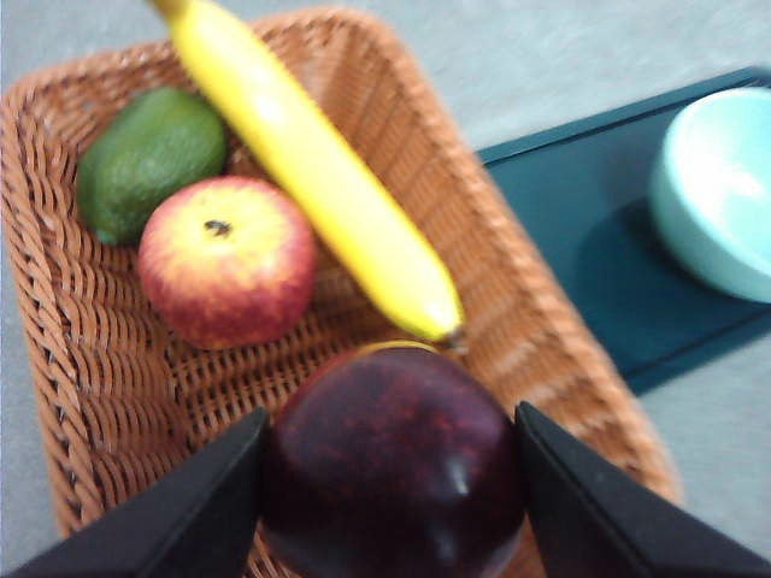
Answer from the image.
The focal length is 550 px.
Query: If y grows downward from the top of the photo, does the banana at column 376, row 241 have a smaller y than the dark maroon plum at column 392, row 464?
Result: Yes
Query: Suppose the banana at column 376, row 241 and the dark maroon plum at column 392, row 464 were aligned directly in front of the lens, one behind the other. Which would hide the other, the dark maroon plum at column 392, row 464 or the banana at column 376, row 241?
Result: The dark maroon plum
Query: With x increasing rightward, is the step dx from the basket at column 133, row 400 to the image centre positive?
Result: Yes
